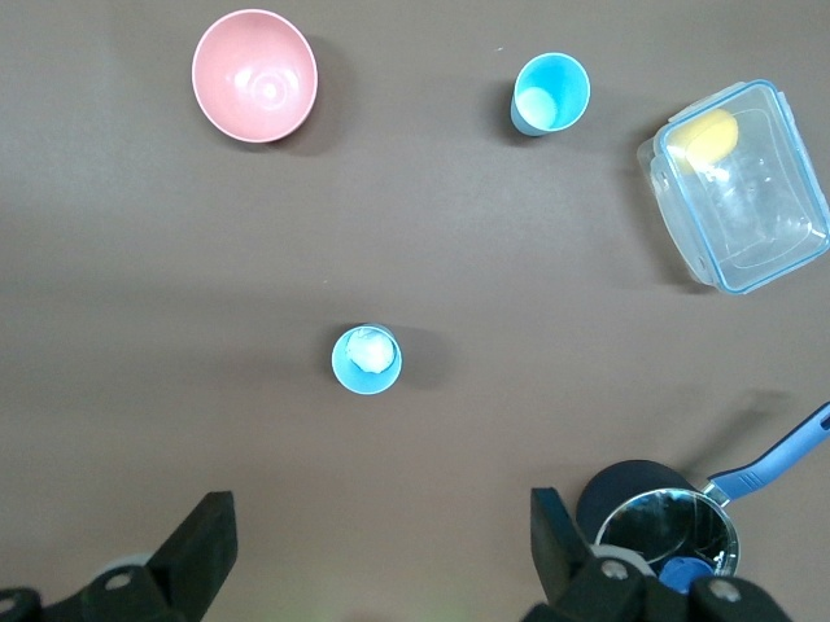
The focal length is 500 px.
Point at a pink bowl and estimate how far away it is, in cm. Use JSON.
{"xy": [254, 68], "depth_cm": 57.1}
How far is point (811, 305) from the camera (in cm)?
61.7
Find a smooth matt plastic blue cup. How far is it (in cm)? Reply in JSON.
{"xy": [551, 91], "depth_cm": 57.3}
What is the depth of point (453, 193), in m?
0.602
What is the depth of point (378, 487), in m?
0.666
